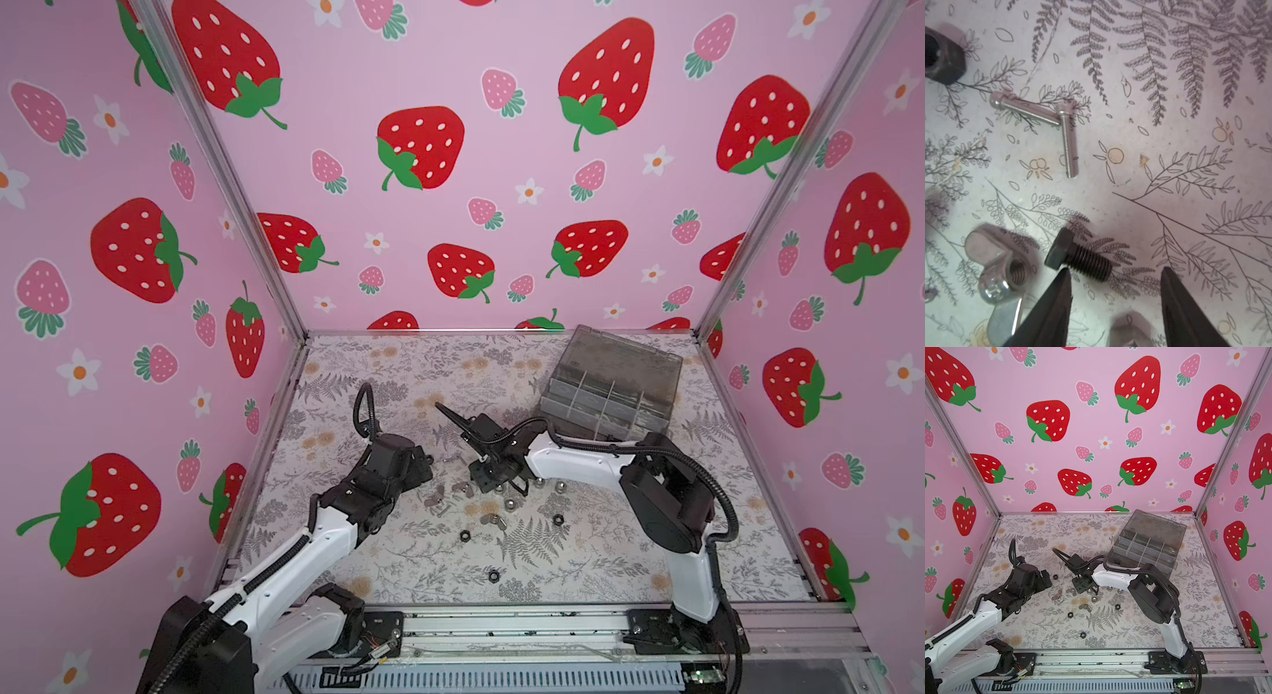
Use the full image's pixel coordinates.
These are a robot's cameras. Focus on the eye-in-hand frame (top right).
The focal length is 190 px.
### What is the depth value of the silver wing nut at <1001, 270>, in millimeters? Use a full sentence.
The distance from the camera to the silver wing nut at <1001, 270> is 100 mm.

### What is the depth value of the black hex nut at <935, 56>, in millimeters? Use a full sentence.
The distance from the camera to the black hex nut at <935, 56> is 110 mm.

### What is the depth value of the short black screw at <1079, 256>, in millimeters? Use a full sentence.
The distance from the camera to the short black screw at <1079, 256> is 99 mm.

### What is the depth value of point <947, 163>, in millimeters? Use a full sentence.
The distance from the camera to point <947, 163> is 117 mm.

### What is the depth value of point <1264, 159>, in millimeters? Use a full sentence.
The distance from the camera to point <1264, 159> is 97 mm.

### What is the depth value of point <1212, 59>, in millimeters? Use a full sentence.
The distance from the camera to point <1212, 59> is 96 mm.

